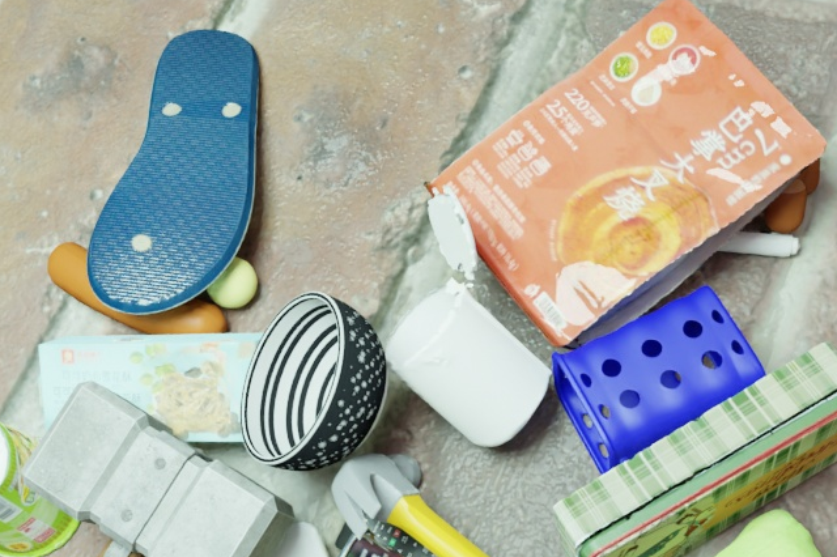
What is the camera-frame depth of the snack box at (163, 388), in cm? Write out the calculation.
Edge pixels: (39, 387), (244, 387)
Real size across the view ~ 15.3 cm
Size in pixels = 244 - 39 = 205 px
Focal length ~ 1200 px
Depth = focal length * real size / size in pixels = 1200 * 15.3 / 205 = 89.6 cm
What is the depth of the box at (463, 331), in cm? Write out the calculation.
Edge pixels: (428, 200), (540, 404)
Real size across the view ~ 15.9 cm
Size in pixels = sqrt((540 - 428)**2 + (404 - 200)**2) = 233 px
Depth = focal length * real size / size in pixels = 1200 * 15.9 / 233 = 81.9 cm
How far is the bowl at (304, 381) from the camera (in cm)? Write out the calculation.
Edge pixels: (313, 292), (313, 470)
Real size across the view ~ 12.0 cm
Size in pixels = 470 - 292 = 178 px
Depth = focal length * real size / size in pixels = 1200 * 12.0 / 178 = 80.9 cm
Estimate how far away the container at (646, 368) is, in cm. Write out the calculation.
Edge pixels: (569, 418), (737, 325)
Real size across the view ~ 13.0 cm
Size in pixels = sqrt((737 - 569)**2 + (418 - 325)**2) = 192 px
Depth = focal length * real size / size in pixels = 1200 * 13.0 / 192 = 81.2 cm
